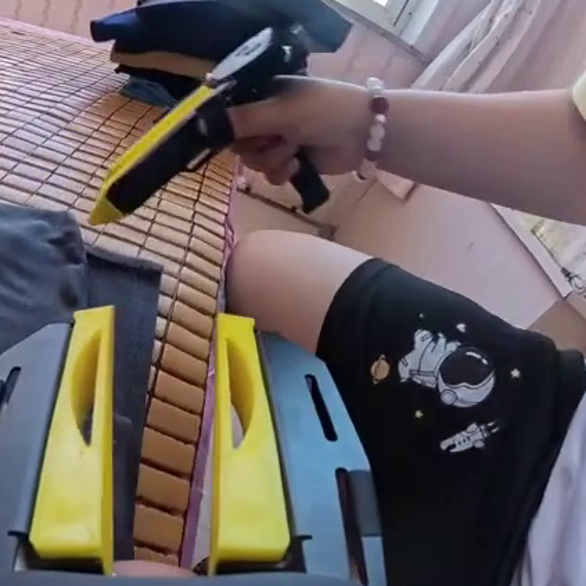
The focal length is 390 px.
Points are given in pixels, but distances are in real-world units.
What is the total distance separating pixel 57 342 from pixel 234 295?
0.274m

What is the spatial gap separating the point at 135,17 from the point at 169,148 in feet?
1.552

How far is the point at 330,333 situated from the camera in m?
0.312

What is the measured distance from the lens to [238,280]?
1.182 feet

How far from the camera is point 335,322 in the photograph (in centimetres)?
31.3

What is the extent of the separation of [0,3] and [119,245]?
169.6 cm

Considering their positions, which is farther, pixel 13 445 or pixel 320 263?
pixel 320 263

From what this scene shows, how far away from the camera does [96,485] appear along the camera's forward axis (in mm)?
60

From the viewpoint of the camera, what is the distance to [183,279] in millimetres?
309

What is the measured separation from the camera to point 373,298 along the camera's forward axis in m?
0.312

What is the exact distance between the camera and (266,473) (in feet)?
0.242

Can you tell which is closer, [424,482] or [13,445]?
[13,445]

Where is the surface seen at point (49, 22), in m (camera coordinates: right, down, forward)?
(-0.883, -1.125, 1.139)

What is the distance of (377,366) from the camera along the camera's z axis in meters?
0.283

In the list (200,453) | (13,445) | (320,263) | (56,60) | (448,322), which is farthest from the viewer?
(56,60)

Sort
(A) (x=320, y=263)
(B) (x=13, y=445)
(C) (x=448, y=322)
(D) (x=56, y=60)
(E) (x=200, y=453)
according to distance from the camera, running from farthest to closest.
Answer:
(D) (x=56, y=60) > (A) (x=320, y=263) > (C) (x=448, y=322) > (E) (x=200, y=453) > (B) (x=13, y=445)

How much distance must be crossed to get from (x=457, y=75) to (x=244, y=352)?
1.399 m

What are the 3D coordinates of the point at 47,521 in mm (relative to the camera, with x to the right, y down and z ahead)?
(-40, 41, 51)

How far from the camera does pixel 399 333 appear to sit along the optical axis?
28.8 cm

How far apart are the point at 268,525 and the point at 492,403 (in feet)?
0.728

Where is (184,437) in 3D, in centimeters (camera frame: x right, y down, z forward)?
(-6.2, 8.7, 21.8)

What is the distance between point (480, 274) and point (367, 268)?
723mm

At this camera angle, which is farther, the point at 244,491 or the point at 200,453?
the point at 200,453
